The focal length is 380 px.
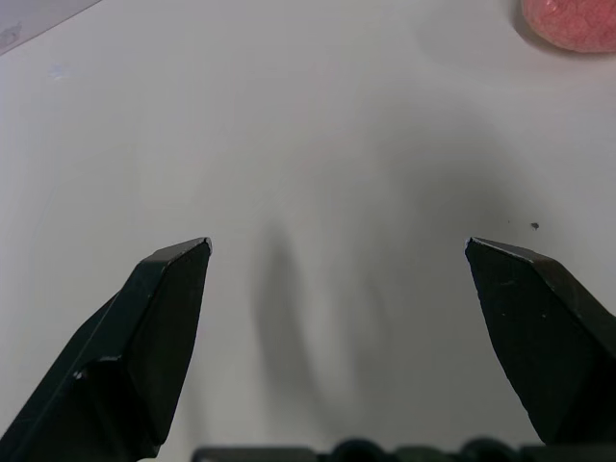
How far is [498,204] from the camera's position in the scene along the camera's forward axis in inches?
5.55

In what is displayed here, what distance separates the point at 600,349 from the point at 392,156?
0.383 ft

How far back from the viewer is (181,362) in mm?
78

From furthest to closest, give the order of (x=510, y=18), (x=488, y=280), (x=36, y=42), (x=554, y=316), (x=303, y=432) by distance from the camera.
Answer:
(x=36, y=42), (x=510, y=18), (x=303, y=432), (x=488, y=280), (x=554, y=316)

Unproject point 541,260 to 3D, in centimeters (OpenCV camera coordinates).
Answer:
(4.8, 0.6, 7.6)

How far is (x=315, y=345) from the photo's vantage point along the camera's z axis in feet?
0.47

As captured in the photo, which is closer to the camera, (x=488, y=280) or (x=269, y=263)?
(x=488, y=280)

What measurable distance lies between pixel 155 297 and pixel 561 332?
7.2cm

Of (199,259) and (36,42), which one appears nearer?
(199,259)

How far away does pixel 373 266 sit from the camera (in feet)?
0.48

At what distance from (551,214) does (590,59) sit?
7.7cm

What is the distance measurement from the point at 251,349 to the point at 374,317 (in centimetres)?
5.0

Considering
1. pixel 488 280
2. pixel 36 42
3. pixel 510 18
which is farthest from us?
pixel 36 42

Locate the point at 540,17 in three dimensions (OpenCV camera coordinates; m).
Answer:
(0.092, -0.084, 0.147)

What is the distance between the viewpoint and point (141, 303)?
66mm

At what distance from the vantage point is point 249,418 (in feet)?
0.46

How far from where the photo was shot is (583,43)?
14.5 centimetres

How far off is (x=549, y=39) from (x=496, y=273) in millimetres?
122

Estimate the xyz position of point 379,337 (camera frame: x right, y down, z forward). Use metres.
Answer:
(0.026, 0.038, 0.137)

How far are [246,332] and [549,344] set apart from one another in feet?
0.36

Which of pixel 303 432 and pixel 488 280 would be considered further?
pixel 303 432

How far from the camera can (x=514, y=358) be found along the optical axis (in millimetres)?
80

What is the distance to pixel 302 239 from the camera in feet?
0.53
